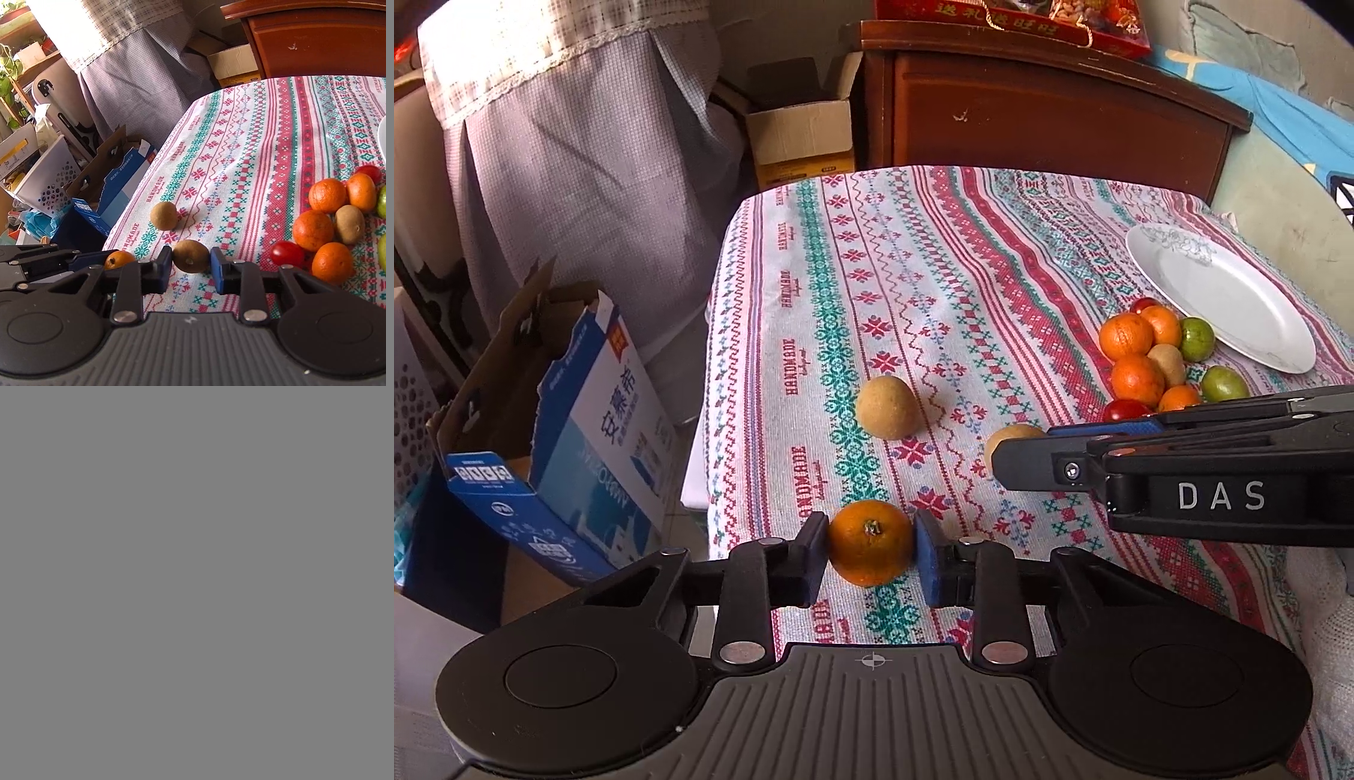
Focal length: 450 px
**How far does the orange at pixel 871,544 lie from the point of view of this shot in cm? Reply in plain English.**
Somewhere near 13.4 centimetres.

**How far does the tablecloth at pixel 935,289 lie from the point of view of this shot in cm? Reply in plain English.**
Somewhere near 27.7 centimetres.

**How far does the white plate at pixel 1235,300 lie from the point of view of this shot in cm? Reply in plain English.**
Somewhere near 29.0 centimetres.

**How far does pixel 1178,550 lie from the point of view of this shot in cm? Reply in plain English.**
Somewhere near 15.8 centimetres.

**How far does pixel 880,637 lie from the point of view of this shot in cm? Reply in plain English.**
Somewhere near 14.1 centimetres.

**How far does pixel 904,607 lie from the point of view of this shot in cm? Reply in plain English.**
Somewhere near 15.0 centimetres.

**Are the camera and pixel 1101,154 separated by more than 80 centimetres? Yes or no?**
no

**Note to self: check how much farther pixel 1060,477 is from the camera than pixel 1148,480. Give it in cm. Reply in plain English.**
Around 5.2 centimetres, I think.

